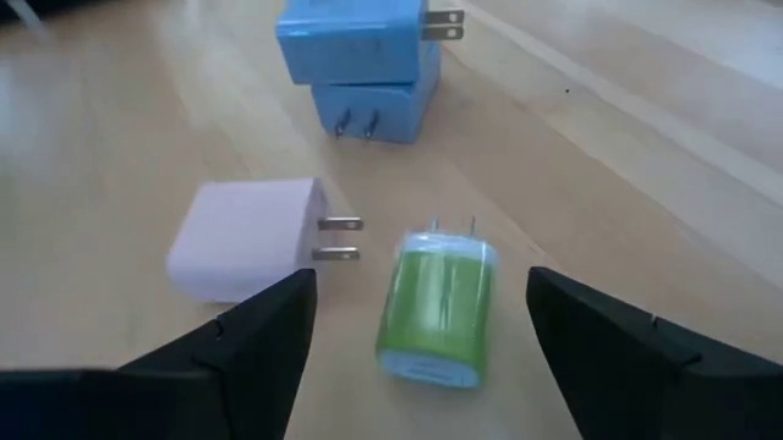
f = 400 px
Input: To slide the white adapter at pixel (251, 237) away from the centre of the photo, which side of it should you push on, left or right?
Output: right
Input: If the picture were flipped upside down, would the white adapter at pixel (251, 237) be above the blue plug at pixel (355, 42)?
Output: yes
